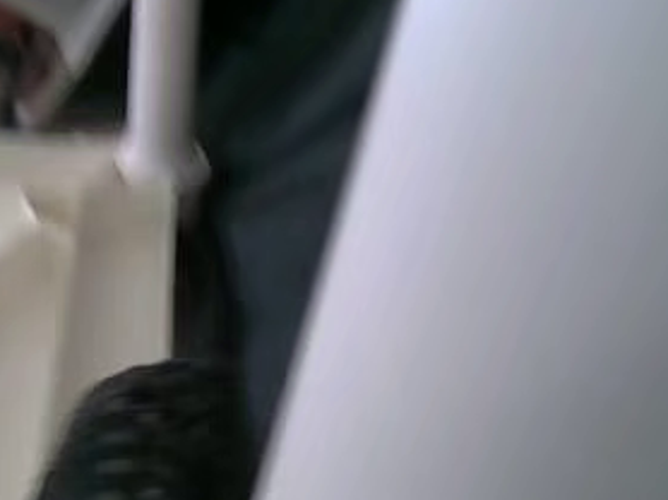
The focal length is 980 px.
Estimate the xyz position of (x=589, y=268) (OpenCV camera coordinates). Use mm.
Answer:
(13, 1, 51)

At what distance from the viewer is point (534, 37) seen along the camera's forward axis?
0.05 metres

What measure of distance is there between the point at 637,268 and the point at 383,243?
0.01 m

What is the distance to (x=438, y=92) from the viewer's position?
0.180 feet

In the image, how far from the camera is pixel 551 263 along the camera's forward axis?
52 millimetres

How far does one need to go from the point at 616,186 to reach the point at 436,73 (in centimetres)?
1.2

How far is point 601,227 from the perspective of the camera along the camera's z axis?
2.01 inches

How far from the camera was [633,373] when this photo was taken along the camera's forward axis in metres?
0.05

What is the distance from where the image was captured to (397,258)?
0.190 ft

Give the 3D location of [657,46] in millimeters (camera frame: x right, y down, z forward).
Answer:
(17, -10, 52)

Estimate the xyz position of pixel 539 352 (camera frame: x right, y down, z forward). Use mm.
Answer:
(11, 5, 52)

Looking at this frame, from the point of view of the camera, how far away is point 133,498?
0.212 feet

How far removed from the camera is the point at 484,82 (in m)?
0.05

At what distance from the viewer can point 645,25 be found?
0.172 feet
